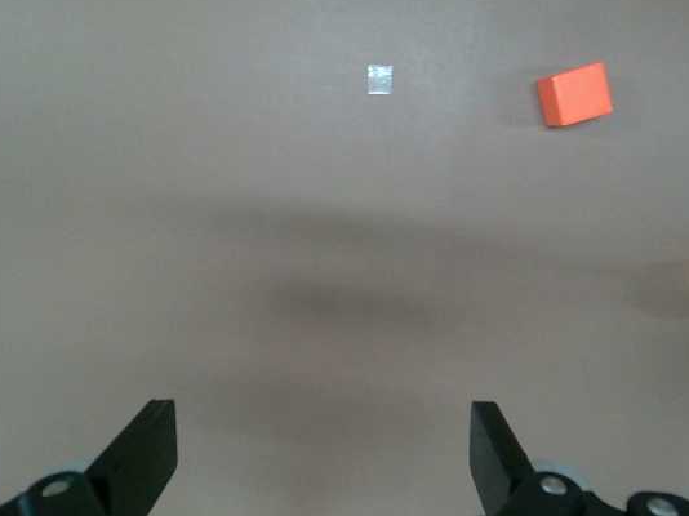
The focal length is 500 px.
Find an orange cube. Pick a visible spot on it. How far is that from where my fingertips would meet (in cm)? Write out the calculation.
Where the fingertips would meet: pixel (324, 412), depth ≈ 16.4 cm
Orange cube: pixel (574, 96), depth ≈ 47.9 cm
Forward = object depth - fingertip depth = 47.9 - 16.4 = 31.5 cm
Right of the fingertips ≈ 22.1 cm
Down from the fingertips ≈ -18.5 cm
Distance = sqrt(forward^2 + right^2 + down^2) = sqrt(31.5^2 + 22.1^2 + (-18.5)^2) = 42.7 cm
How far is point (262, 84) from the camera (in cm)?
53.6
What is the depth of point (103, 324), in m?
0.596
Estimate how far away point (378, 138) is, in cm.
54.3
